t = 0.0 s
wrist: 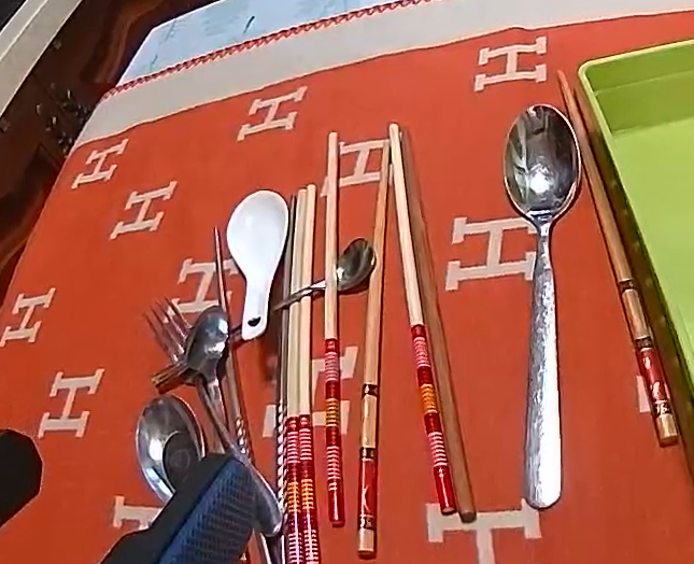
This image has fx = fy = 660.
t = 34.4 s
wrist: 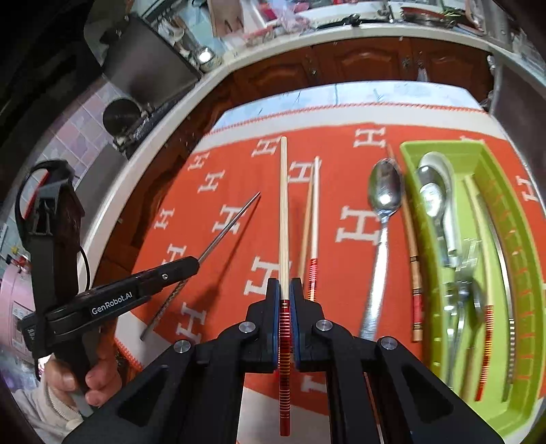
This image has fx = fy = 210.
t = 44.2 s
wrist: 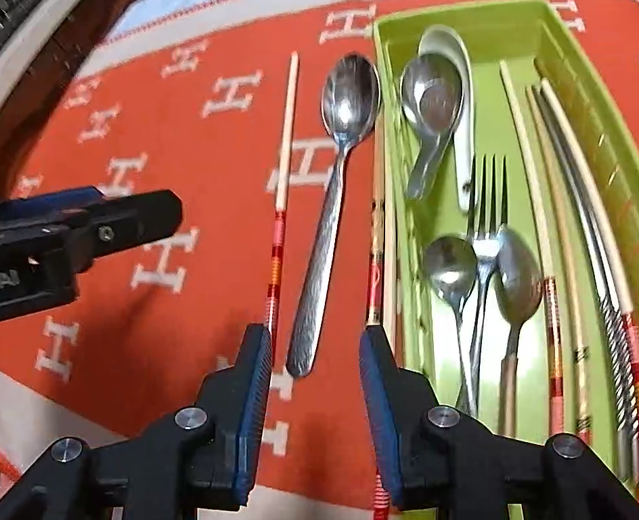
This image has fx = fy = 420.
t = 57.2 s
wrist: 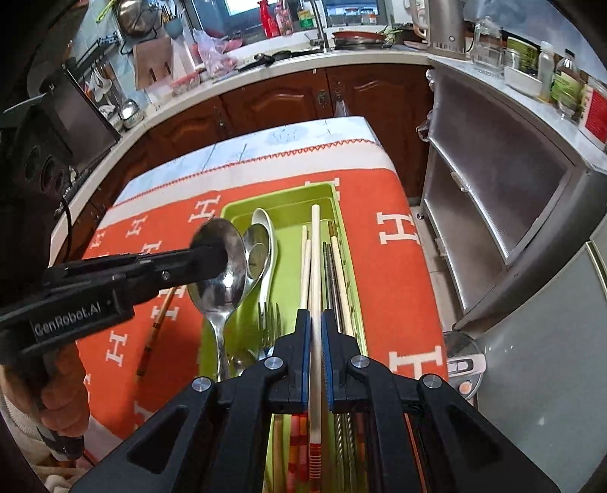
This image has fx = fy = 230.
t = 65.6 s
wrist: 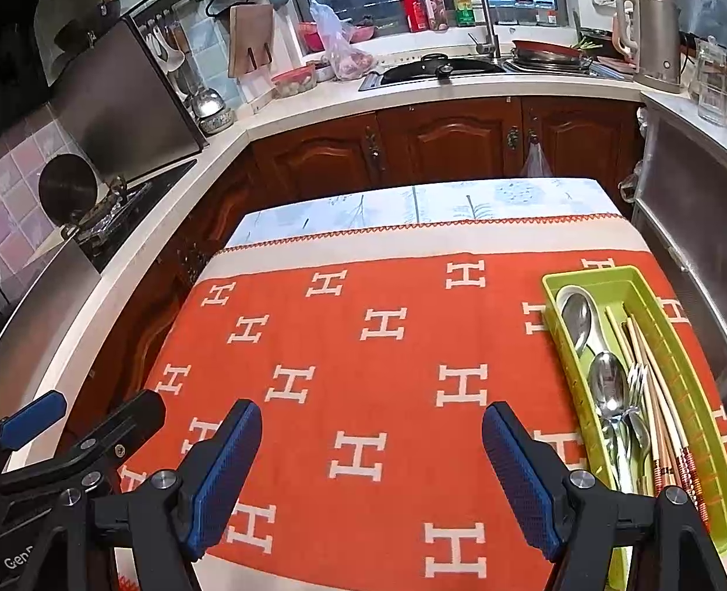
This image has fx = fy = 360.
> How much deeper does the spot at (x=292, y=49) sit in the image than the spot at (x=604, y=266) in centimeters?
72.5
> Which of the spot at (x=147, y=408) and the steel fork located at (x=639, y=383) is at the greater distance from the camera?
steel fork located at (x=639, y=383)
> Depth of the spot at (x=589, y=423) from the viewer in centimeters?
22.9
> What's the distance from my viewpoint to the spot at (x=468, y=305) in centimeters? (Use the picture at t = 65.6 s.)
38.1
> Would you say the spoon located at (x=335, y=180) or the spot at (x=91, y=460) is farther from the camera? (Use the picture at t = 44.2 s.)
spoon located at (x=335, y=180)
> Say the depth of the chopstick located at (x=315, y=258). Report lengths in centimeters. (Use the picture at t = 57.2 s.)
13.9
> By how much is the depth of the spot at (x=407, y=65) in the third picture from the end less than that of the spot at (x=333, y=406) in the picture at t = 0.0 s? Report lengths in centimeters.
5.8
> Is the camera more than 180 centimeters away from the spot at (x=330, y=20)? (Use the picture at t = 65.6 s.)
No
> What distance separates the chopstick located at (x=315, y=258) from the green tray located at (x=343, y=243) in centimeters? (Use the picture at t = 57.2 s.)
4.8
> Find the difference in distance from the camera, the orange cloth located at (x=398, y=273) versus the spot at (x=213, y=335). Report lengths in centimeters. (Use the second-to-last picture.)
4.3
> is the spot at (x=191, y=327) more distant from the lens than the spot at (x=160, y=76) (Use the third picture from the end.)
No
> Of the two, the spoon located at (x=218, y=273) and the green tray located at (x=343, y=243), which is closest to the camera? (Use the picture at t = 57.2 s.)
spoon
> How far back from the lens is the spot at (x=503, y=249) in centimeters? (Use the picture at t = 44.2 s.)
18.4
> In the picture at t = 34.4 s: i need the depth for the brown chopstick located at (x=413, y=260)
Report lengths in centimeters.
16.5
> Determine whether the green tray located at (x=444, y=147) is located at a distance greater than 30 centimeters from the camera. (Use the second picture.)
No
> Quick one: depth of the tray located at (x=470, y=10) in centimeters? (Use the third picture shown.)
21.6
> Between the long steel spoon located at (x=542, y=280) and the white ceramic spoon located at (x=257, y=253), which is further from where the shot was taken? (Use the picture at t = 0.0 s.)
white ceramic spoon
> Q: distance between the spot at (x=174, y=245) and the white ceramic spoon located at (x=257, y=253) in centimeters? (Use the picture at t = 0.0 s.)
8.1
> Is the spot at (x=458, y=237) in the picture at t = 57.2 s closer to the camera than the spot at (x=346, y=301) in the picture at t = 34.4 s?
No
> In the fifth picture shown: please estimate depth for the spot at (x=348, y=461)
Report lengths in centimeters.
28.8
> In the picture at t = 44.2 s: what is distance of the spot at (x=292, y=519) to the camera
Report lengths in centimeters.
17.2
